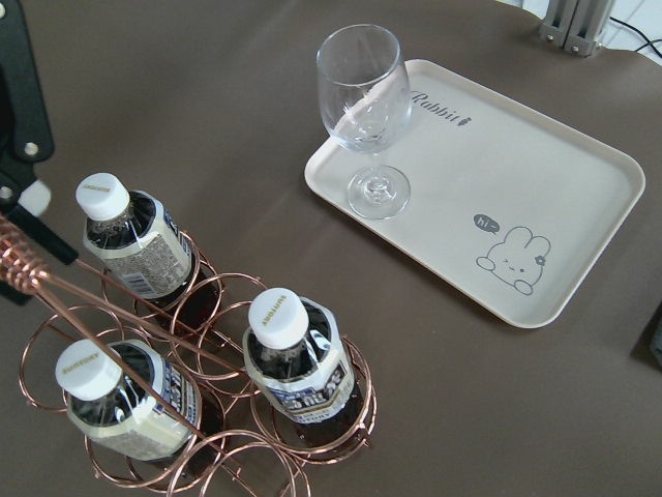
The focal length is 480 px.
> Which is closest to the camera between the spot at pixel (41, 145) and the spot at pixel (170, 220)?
spot at pixel (41, 145)
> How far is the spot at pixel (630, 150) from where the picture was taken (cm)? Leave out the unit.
50.5
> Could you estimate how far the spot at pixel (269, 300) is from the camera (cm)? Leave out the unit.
26.6
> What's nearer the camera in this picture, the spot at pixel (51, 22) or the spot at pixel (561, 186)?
spot at pixel (561, 186)
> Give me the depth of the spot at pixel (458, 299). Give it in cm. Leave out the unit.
46.9
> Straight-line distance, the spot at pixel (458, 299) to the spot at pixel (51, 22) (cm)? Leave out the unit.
76.9
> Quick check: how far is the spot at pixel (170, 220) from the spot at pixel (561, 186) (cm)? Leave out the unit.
38.9
